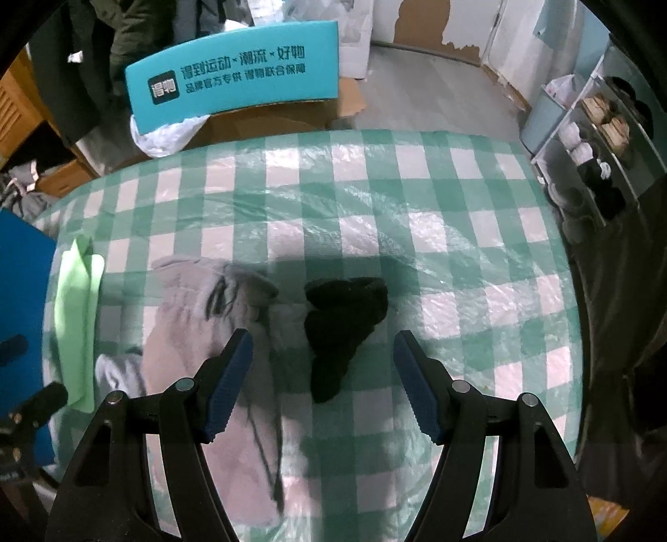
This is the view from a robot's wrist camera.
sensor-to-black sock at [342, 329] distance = 15 cm
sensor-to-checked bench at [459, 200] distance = 20 cm
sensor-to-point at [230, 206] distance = 21 cm
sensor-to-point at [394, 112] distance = 77 cm
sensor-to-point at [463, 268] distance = 19 cm
